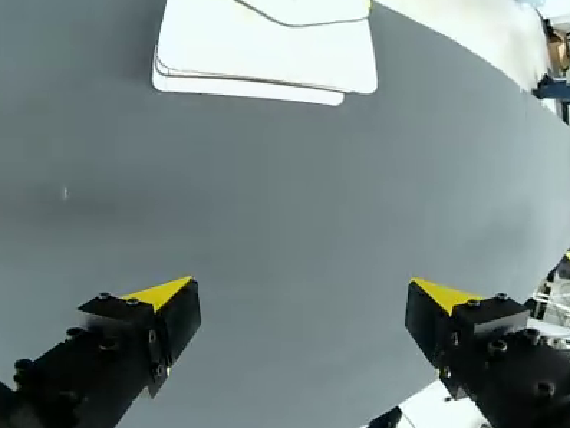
**Question:** What's the depth of point [402, 339] in this frame (centimeters)?
**Answer:** around 44.9 cm

**Question:** Can you tell how far point [250, 30] is from the camera (centimeters)?
**Answer:** around 19.9 cm

**Question:** Which of the two, point [450, 253] or point [94, 92], is further from the camera?
**Answer:** point [450, 253]

**Question:** Which is at less depth: point [223, 305] or point [467, 39]?
**Answer:** point [223, 305]

**Question:** Between point [94, 92] and point [223, 305], how far is it (centimeters)?
**Answer:** around 23.7 cm

